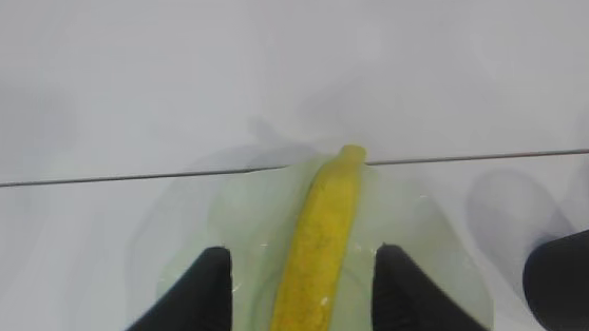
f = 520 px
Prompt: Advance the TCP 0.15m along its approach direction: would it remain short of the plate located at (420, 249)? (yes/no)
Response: Yes.

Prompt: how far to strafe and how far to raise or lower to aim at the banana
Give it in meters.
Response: 0.010 to the right and 0.147 down

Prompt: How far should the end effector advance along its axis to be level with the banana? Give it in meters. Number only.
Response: 0.184

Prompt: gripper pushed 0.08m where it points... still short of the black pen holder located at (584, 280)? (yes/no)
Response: Yes.

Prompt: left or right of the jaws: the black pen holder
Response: right

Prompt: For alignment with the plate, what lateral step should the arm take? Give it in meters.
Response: 0.089 to the right

